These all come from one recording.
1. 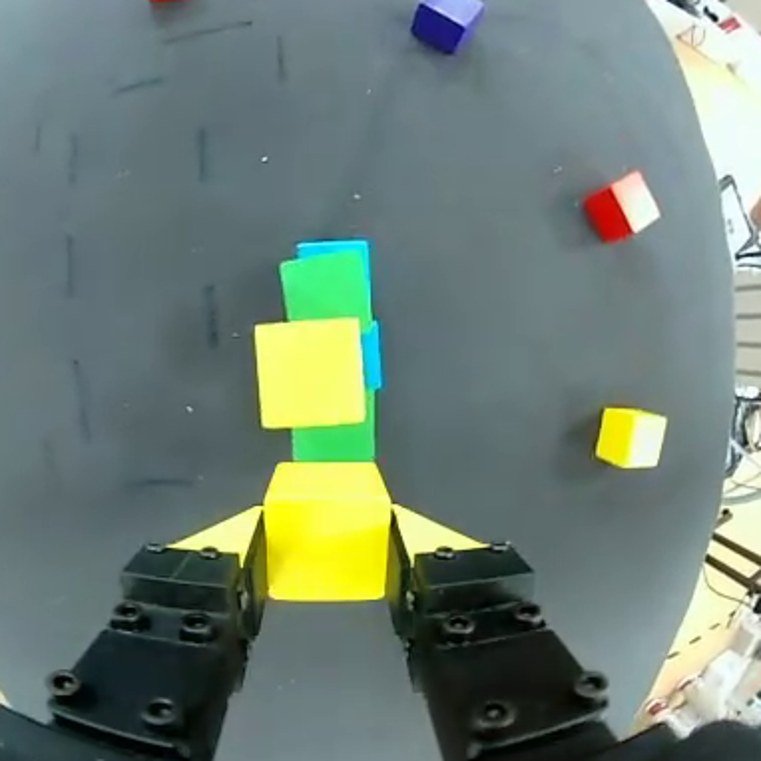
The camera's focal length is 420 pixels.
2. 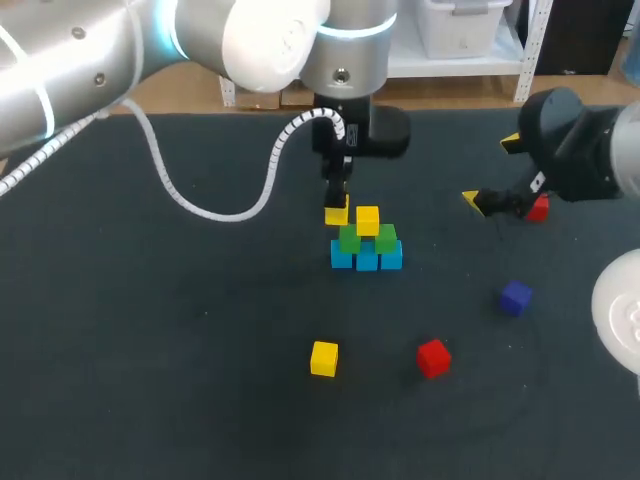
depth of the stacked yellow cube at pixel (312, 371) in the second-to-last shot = 12.0 cm
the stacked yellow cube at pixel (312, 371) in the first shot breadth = 3.0 cm
